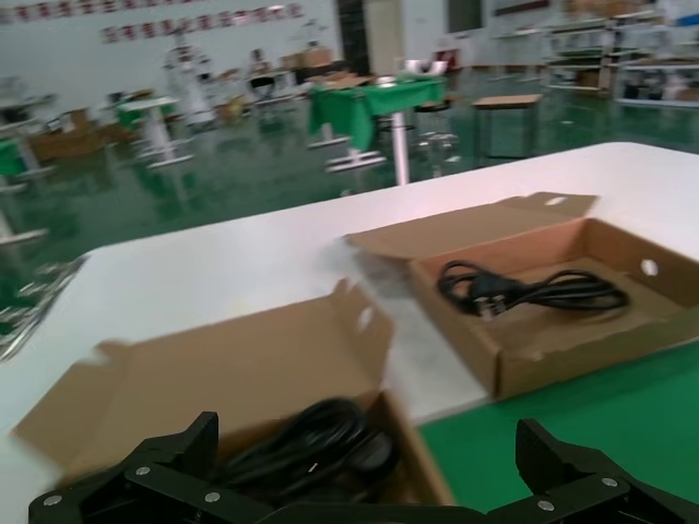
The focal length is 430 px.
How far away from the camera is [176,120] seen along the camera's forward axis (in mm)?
5726

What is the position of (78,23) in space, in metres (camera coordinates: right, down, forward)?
(-3.251, -2.861, 5.128)

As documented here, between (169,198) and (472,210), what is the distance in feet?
11.31

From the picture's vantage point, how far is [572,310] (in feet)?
1.40

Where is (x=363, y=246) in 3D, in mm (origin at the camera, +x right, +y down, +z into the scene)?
(21, -17, 543)

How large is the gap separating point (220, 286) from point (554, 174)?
0.62 meters

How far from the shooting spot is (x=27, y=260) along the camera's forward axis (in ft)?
9.27

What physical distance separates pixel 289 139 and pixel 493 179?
174.39 inches

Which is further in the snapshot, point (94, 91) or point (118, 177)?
point (94, 91)

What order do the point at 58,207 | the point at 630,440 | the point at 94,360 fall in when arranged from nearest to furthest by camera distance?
the point at 630,440, the point at 94,360, the point at 58,207

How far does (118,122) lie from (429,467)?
644.2 cm

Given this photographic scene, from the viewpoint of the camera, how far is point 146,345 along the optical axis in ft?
1.52

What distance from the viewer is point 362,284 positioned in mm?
535

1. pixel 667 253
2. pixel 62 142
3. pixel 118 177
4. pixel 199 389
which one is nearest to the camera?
pixel 199 389

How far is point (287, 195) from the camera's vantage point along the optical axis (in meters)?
3.23

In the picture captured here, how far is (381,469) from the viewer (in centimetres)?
28.0

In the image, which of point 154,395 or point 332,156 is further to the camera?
point 332,156

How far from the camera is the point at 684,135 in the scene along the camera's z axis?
3097 mm

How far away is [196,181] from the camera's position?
396.3cm

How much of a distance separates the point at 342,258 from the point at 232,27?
19.260 feet

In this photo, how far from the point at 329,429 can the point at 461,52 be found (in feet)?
20.75

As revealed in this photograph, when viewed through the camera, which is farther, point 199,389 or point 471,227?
point 471,227

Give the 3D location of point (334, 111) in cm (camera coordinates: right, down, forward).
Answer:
(-7.7, -96.1, 278.4)
